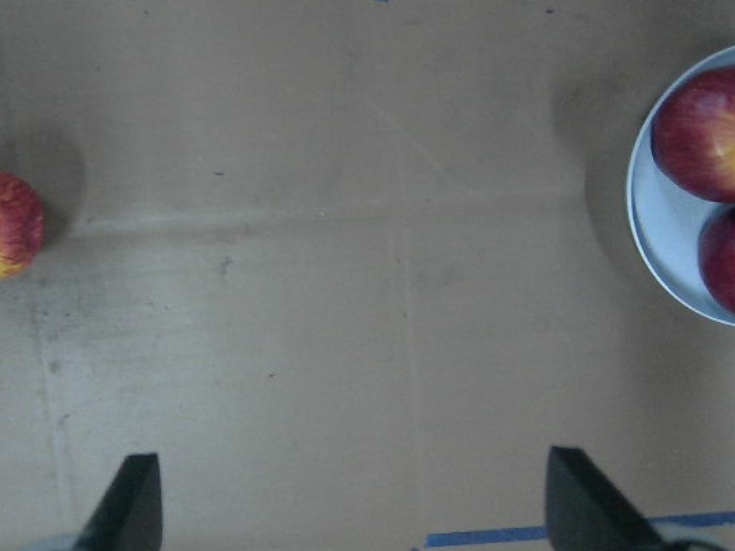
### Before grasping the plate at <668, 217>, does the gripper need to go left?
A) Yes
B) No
B

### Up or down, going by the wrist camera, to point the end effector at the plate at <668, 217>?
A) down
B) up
B

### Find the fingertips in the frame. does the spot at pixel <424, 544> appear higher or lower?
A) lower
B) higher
A

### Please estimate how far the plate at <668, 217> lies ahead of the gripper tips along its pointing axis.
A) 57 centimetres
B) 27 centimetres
B

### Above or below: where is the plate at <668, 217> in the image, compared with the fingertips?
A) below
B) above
B

